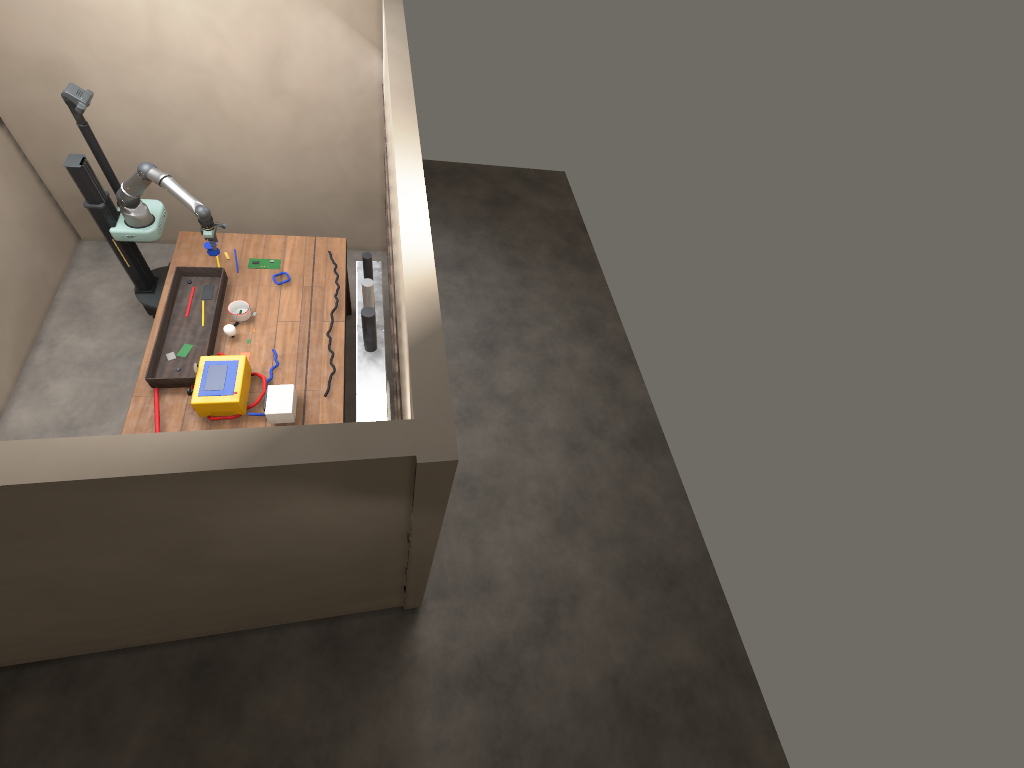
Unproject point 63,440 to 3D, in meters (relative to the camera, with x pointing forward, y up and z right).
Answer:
(1.011, -0.119, -0.947)

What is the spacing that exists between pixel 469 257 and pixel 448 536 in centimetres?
268.2

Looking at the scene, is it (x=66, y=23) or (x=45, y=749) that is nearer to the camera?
(x=45, y=749)

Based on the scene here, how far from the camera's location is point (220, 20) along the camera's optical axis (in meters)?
2.821

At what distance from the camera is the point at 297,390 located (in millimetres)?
2679

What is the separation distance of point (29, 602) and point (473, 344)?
116.98 inches

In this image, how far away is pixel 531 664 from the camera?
2.819 m

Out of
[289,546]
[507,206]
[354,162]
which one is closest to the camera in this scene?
[289,546]

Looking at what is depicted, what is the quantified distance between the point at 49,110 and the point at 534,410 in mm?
3767

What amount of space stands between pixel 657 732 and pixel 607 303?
3.382 metres

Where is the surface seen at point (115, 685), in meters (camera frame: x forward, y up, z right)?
(2.401, -1.512, -1.989)

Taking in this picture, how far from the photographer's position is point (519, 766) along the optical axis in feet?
8.347

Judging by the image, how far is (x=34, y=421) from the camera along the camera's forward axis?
3.015 metres

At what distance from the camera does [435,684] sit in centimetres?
267.1

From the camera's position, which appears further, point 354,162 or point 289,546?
point 354,162

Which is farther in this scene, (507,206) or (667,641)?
(507,206)

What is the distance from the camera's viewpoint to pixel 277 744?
240.0cm

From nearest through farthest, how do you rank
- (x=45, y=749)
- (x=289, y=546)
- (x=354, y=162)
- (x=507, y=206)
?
(x=289, y=546)
(x=45, y=749)
(x=354, y=162)
(x=507, y=206)

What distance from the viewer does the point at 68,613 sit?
177.5 cm

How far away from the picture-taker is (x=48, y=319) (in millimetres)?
3413

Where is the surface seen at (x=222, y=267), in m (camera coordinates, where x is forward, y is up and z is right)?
(2.935, 0.714, -1.775)

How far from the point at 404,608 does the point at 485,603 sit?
48.9 cm

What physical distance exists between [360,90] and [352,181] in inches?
28.02
